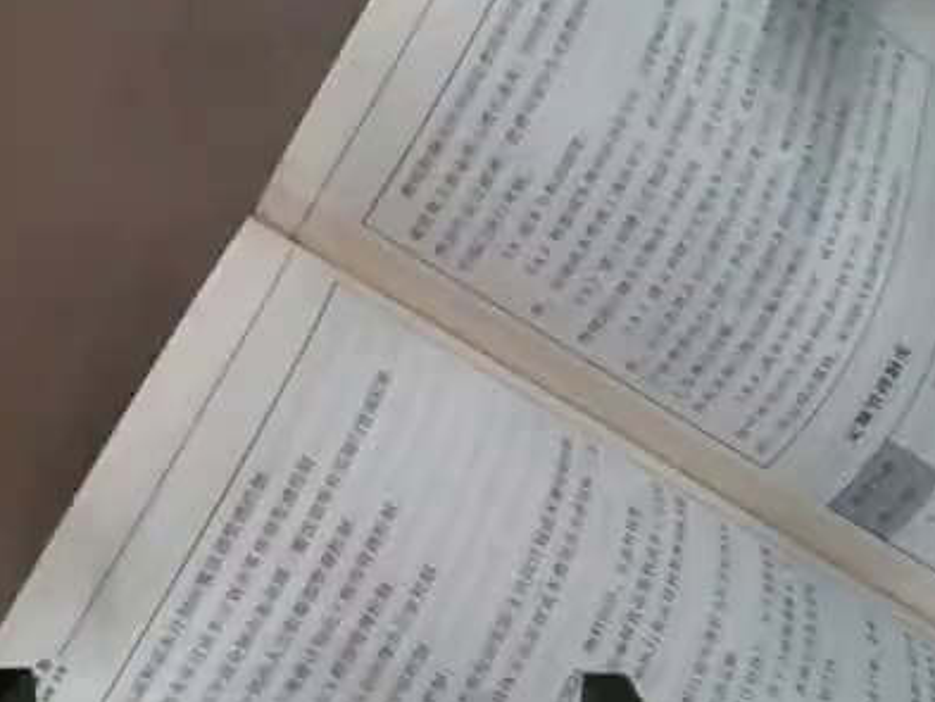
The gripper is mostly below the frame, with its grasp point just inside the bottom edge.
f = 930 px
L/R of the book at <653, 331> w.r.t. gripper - Right
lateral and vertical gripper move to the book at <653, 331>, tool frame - Right: 7.5 cm, up: 5.5 cm
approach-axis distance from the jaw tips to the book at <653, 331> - 7.0 cm
